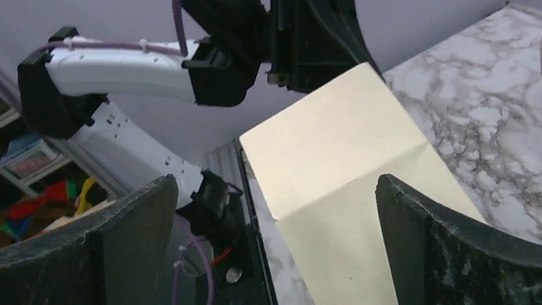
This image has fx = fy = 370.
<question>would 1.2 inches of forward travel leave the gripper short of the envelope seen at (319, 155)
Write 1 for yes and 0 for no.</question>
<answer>1</answer>
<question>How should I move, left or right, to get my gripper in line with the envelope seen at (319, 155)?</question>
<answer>Easy: right.</answer>
